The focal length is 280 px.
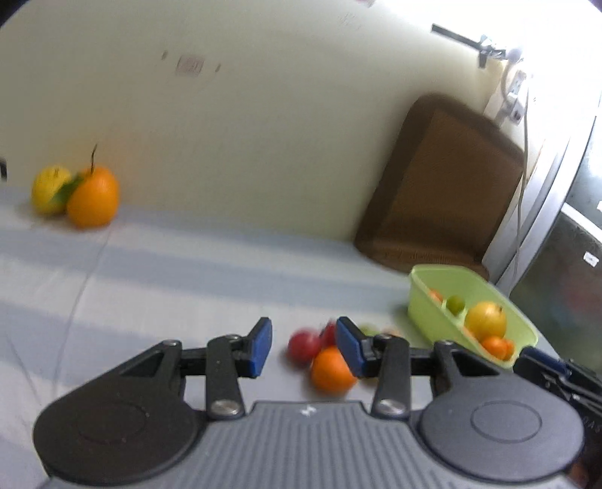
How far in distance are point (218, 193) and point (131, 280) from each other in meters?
0.194

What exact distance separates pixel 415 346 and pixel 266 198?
0.290 metres

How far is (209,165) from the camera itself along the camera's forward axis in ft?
1.180

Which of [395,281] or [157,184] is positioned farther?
[395,281]

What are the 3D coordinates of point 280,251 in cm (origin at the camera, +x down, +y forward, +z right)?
(-0.9, 38.1, -3.7)

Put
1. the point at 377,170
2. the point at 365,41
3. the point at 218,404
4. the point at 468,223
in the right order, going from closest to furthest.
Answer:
the point at 218,404, the point at 365,41, the point at 377,170, the point at 468,223

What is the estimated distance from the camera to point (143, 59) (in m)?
0.247

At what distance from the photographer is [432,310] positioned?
0.928ft

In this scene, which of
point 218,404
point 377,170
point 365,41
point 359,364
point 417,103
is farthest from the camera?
point 377,170

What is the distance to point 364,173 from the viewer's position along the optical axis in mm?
425

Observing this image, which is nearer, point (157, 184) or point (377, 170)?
point (157, 184)

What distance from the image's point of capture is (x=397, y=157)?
1.323 feet

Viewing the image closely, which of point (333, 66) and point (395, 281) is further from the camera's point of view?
point (395, 281)

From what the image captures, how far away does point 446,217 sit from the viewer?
0.497m

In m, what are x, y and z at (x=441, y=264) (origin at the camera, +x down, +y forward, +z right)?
(0.012, 0.514, 0.267)

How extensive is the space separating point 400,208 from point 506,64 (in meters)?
0.376

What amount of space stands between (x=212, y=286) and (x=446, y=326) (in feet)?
0.811

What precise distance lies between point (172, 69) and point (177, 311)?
29.8 cm

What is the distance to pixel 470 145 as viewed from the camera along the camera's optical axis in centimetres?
40.5

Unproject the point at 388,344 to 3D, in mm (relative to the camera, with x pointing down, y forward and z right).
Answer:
(33, 101, 31)

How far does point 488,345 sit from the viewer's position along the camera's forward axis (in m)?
0.261

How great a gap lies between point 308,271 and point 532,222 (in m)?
0.582

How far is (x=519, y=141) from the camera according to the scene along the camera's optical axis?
45.1 centimetres
